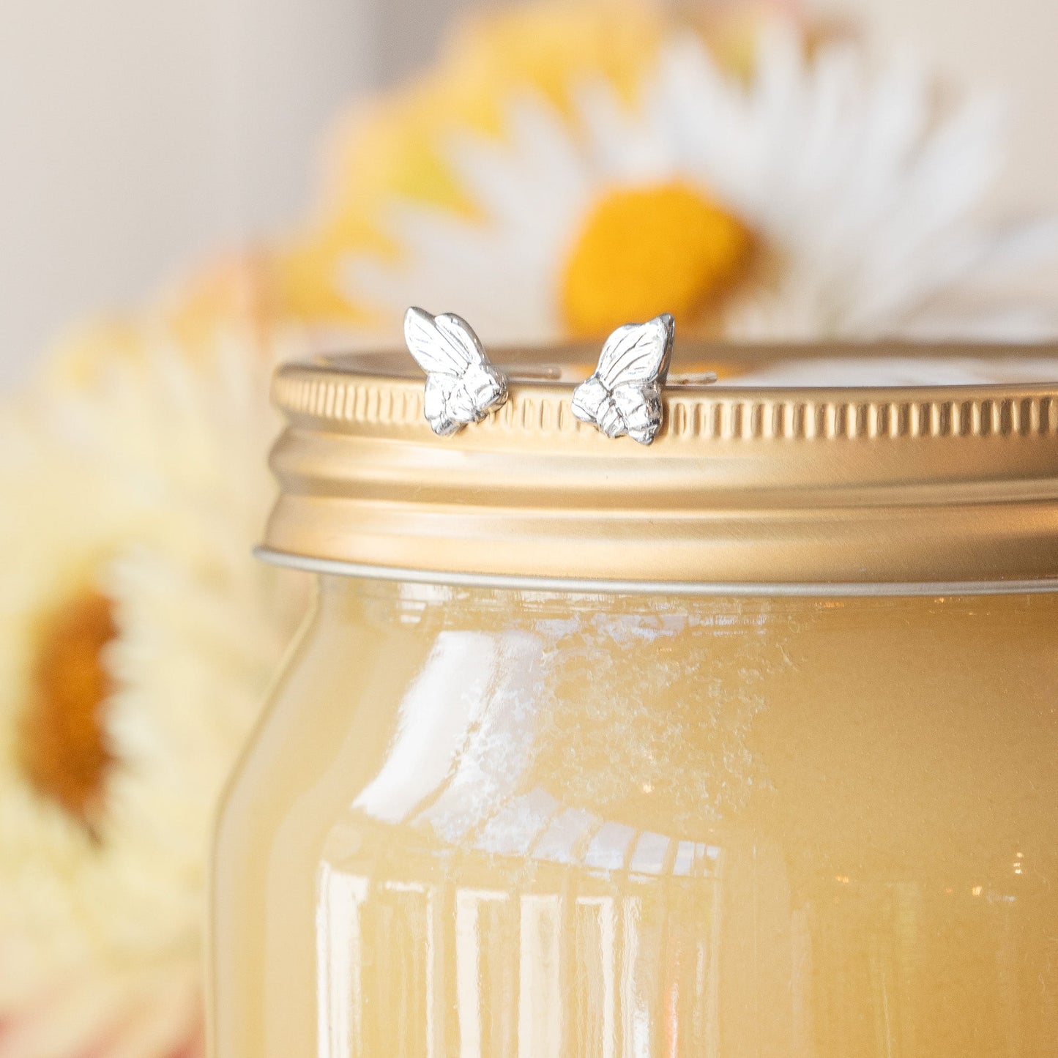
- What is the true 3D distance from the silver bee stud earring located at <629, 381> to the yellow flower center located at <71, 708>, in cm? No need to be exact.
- 9 centimeters
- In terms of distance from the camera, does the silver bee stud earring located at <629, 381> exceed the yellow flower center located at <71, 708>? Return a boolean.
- False
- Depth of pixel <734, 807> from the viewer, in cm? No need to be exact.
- 15 centimeters
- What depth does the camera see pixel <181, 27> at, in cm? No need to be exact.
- 25 centimeters
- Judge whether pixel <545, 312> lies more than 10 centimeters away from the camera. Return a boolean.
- True
